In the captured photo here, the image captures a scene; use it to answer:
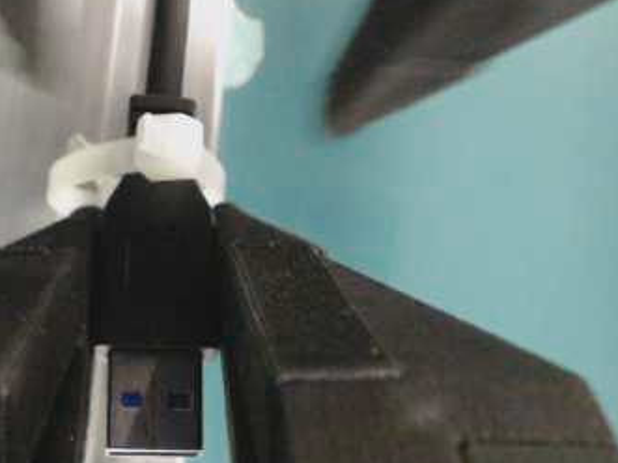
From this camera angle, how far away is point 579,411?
8.5cm

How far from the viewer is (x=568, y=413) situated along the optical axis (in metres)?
0.084

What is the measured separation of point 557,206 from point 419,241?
29 millimetres

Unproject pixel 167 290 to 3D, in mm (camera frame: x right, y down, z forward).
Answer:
(-18, 8, 152)

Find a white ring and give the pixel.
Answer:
[152,159]

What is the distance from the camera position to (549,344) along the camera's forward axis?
0.229 metres

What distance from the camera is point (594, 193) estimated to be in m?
0.237

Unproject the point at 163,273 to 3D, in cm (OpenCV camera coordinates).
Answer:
(-1.9, 0.5, 15.2)

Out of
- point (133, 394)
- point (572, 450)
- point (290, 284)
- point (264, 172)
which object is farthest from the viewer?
point (264, 172)

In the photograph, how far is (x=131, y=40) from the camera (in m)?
0.199

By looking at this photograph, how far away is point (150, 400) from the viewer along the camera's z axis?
0.151 m

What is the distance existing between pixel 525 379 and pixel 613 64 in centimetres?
16.8

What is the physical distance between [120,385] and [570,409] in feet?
0.258

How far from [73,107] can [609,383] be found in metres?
0.113

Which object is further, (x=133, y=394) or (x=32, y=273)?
(x=133, y=394)

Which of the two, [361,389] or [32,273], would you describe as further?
[32,273]

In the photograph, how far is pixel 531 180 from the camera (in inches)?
9.26

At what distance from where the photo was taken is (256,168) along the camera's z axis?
0.733 feet
